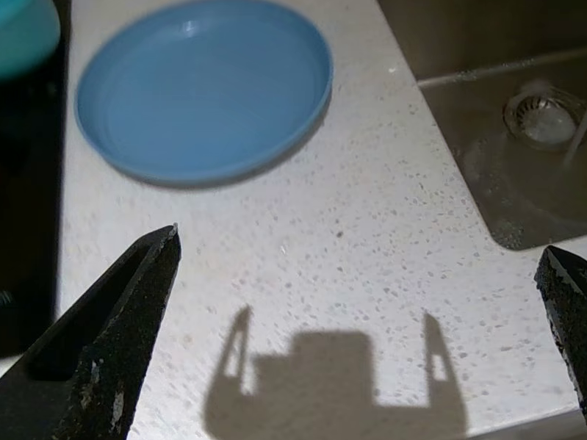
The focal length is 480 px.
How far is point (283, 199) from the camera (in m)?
0.340
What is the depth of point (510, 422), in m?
0.261
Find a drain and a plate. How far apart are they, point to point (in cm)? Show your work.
Drain: at (543, 112), depth ≈ 67.8 cm
Plate: at (206, 84), depth ≈ 39.7 cm
Difference across the image ≈ 42.0 cm
Depth difference = 67.8 - 39.7 = 28.1 cm
Distance = sqrt(difference across the image^2 + depth difference^2) = sqrt(42.0^2 + 28.1^2) = 50.5 cm
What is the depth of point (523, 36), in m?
0.674
